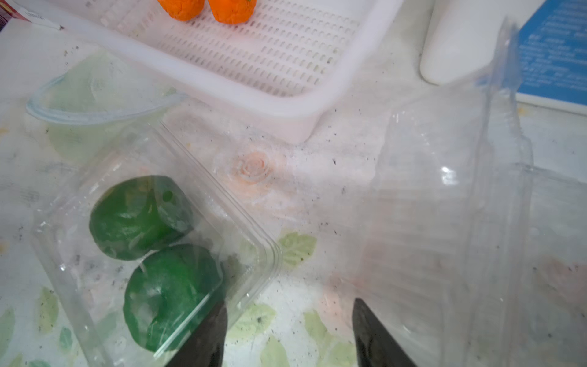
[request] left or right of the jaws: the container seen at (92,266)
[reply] Should be left.
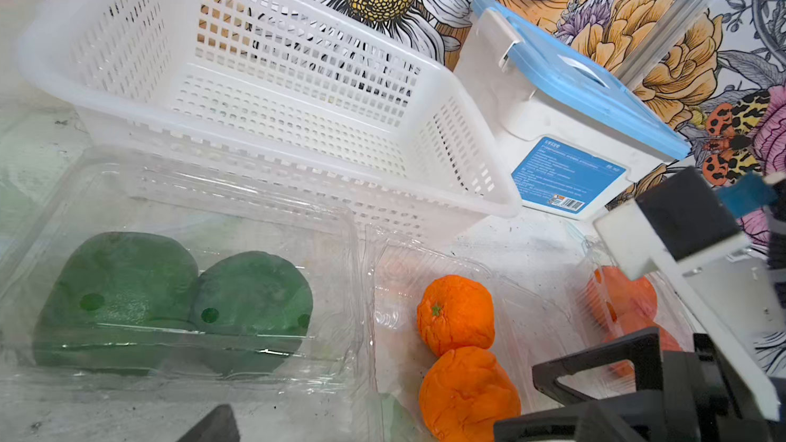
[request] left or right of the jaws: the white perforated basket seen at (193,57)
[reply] Should be left.
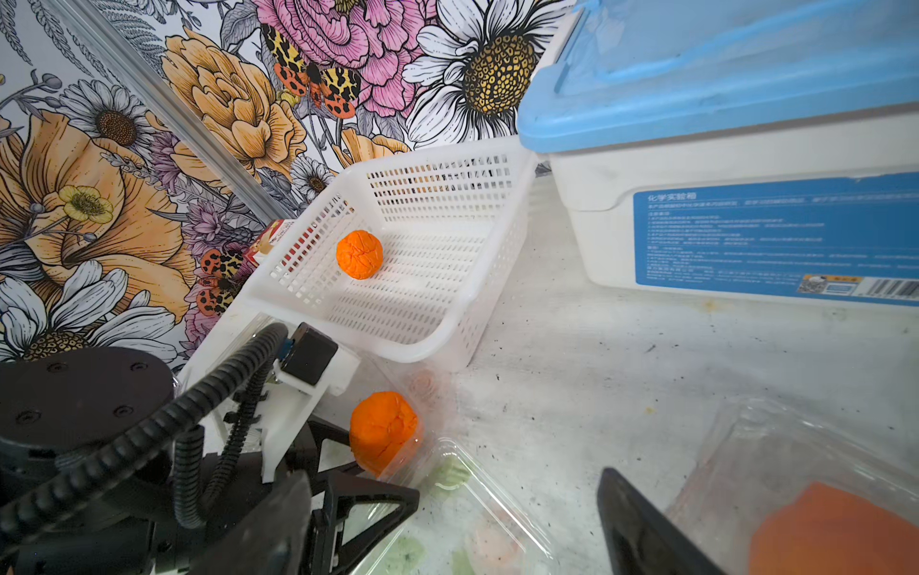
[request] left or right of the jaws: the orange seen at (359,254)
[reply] Should be left.
